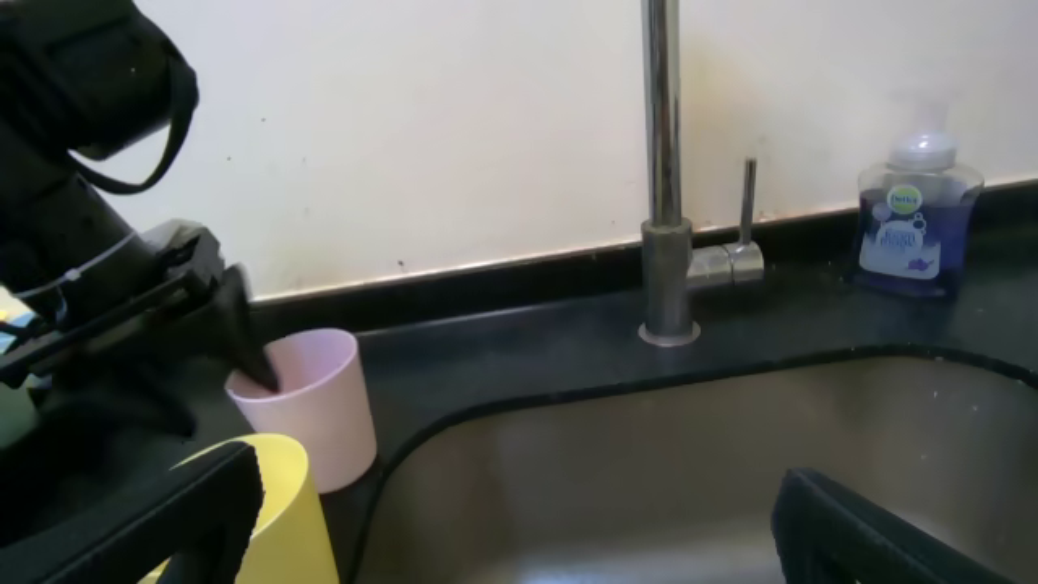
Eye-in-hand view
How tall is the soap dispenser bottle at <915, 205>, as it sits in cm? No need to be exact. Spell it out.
Twelve centimetres
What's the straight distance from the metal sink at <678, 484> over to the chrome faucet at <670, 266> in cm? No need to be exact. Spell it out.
Eighteen centimetres
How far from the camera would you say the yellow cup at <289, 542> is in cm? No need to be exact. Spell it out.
Twenty-one centimetres
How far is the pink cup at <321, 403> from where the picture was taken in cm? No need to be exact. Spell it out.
Thirty centimetres
